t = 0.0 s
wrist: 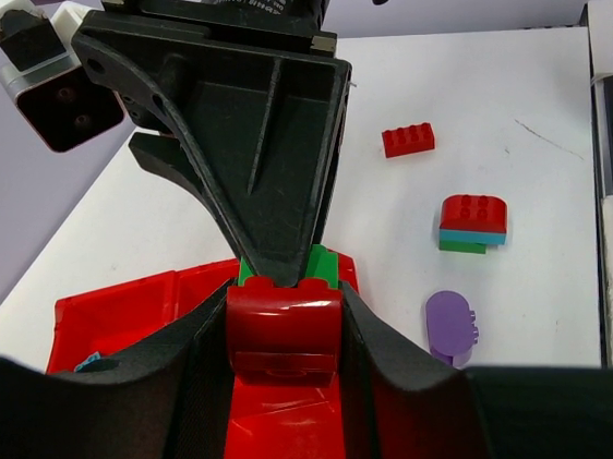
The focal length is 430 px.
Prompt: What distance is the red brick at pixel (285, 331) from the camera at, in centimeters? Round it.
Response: 12

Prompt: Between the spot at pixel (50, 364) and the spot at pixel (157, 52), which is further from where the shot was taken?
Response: spot at pixel (50, 364)

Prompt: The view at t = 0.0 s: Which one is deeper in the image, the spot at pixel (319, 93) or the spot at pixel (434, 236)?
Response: spot at pixel (434, 236)

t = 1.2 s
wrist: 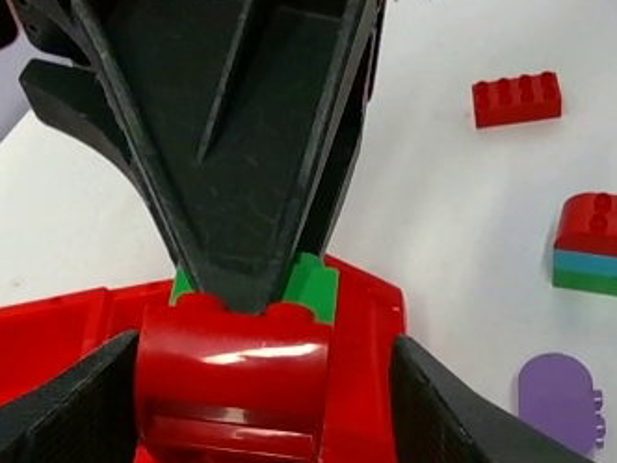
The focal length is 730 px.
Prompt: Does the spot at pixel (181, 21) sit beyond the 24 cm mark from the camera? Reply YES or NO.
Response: NO

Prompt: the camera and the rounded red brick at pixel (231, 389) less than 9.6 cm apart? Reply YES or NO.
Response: NO

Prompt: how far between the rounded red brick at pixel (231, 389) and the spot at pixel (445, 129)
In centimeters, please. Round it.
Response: 49

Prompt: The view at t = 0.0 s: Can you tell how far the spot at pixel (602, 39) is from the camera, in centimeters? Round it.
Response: 59

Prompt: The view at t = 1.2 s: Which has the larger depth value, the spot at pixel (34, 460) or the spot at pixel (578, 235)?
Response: spot at pixel (578, 235)

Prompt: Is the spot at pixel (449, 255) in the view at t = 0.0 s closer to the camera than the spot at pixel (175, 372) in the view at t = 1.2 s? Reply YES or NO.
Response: NO

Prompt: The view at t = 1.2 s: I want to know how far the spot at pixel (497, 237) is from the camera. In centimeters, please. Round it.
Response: 50

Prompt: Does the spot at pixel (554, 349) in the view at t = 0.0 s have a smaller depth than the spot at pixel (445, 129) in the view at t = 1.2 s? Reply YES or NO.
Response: YES

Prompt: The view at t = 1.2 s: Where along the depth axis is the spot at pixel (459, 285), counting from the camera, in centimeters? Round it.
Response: 48

